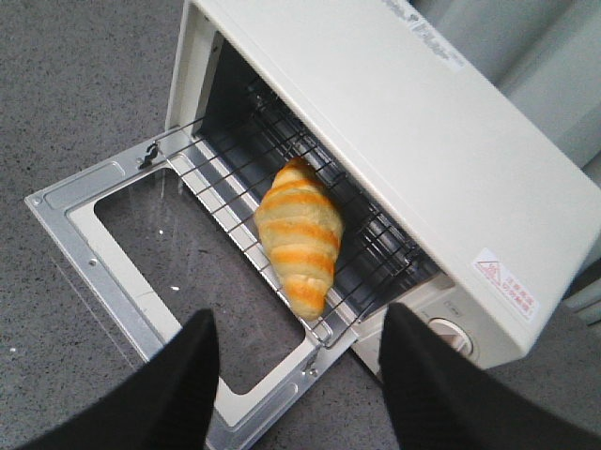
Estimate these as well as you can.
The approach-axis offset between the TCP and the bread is 26.0 centimeters.
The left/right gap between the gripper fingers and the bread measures 0.3 centimeters left.
